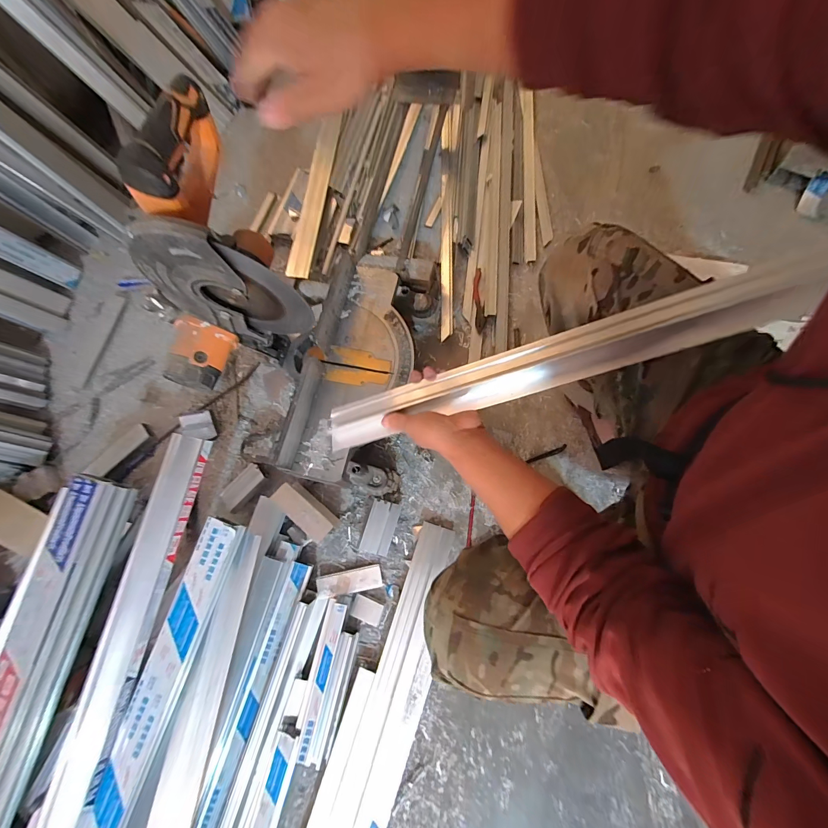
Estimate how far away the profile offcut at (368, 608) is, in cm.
73.7
